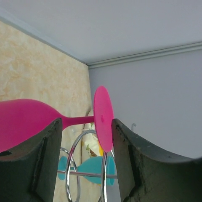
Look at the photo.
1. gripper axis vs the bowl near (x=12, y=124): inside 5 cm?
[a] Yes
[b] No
b
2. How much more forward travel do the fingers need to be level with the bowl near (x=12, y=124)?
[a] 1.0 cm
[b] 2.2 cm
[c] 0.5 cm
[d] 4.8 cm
b
